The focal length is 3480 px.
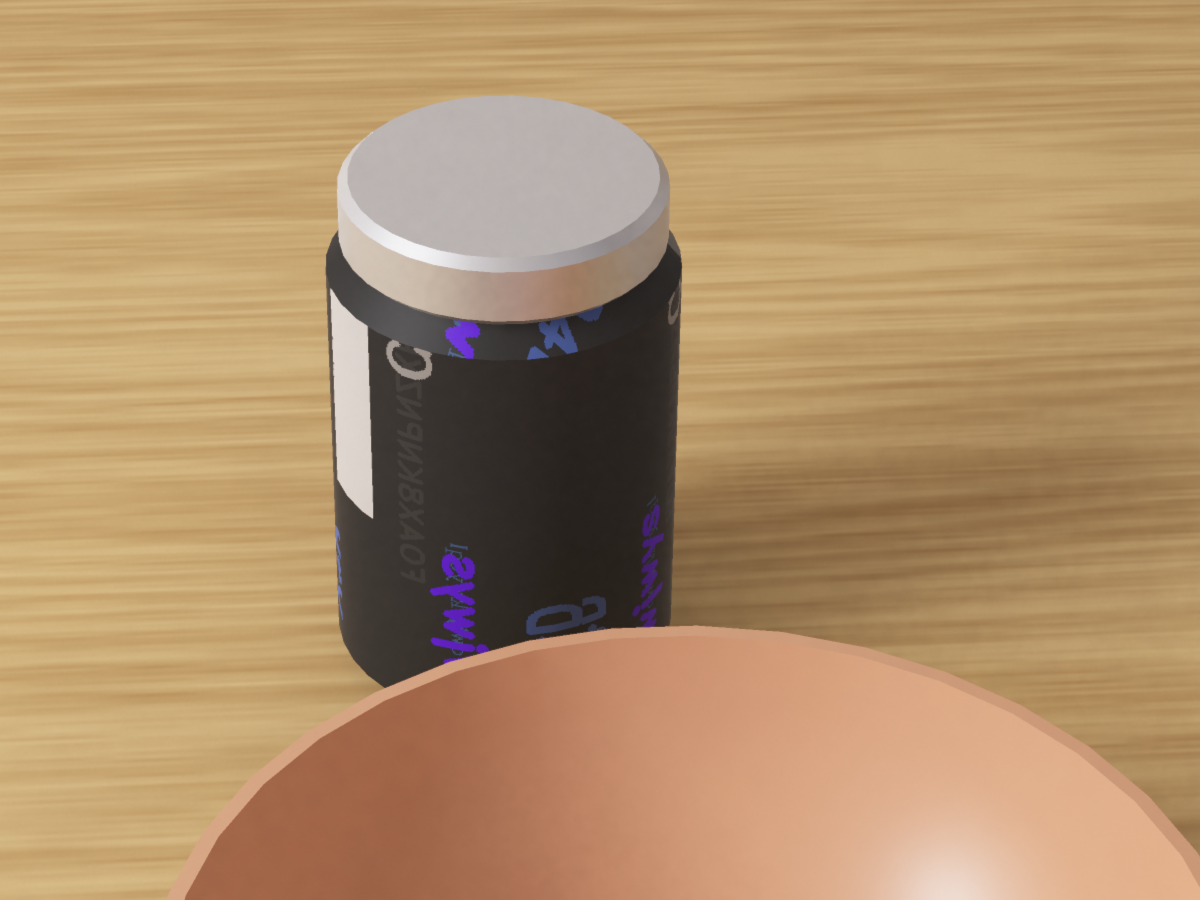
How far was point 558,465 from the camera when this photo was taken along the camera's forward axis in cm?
67.7

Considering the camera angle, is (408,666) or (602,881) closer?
(602,881)

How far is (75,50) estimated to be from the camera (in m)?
0.949

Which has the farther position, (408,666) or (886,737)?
(408,666)

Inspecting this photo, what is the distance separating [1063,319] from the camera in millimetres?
847

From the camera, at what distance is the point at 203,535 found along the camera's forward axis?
2.532 ft

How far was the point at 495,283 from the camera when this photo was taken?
654 millimetres

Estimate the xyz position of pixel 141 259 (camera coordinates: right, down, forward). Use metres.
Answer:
(-0.114, -0.047, 0.863)

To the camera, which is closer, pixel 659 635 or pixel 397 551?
pixel 659 635

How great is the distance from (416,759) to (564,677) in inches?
1.27

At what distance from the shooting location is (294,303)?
0.848 meters

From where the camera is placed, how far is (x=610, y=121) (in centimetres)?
69.5

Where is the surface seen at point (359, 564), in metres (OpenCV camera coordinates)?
(-0.049, 0.023, 0.708)

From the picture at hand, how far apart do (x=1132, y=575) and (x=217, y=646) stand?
0.200 meters

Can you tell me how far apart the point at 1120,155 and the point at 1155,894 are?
339 millimetres

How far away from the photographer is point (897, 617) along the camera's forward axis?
2.465 ft

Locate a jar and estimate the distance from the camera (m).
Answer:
(501,382), 0.664 m

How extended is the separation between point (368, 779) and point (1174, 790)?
0.569 feet
